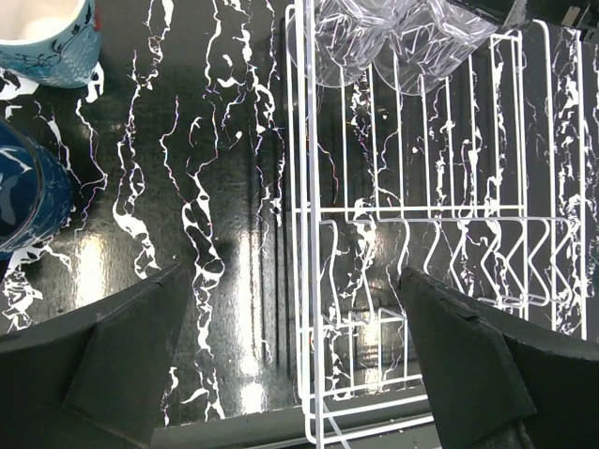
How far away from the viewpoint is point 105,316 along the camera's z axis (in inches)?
3.51

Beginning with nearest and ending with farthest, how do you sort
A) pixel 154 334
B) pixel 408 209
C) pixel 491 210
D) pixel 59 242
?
pixel 154 334
pixel 59 242
pixel 408 209
pixel 491 210

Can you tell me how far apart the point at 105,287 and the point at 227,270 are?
0.100m

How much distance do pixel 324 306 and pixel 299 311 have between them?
0.026 metres

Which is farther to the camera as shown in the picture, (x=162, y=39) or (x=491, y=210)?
(x=491, y=210)

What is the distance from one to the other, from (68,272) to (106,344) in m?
0.249

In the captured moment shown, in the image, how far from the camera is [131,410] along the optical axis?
9.8 centimetres

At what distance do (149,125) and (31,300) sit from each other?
0.547ft

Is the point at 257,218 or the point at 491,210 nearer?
the point at 257,218

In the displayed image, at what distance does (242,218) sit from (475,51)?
0.334 meters

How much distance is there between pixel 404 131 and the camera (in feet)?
1.278

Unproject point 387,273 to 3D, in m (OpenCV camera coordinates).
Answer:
(0.092, 0.051, 0.381)

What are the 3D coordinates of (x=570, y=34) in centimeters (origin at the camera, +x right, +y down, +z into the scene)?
(35.1, -24.7, 47.1)

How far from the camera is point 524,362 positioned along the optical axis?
2.72 inches

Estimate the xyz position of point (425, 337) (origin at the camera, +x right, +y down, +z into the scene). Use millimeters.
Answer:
(42, 38, 120)

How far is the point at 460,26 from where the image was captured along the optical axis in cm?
28.5

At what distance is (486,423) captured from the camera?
82 mm

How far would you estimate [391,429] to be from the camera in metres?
0.372

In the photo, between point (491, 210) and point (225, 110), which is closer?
point (225, 110)

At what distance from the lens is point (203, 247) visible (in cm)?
32.3

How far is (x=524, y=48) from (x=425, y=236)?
273mm

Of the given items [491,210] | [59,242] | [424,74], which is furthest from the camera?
[491,210]

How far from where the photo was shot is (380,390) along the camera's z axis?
37.7 cm
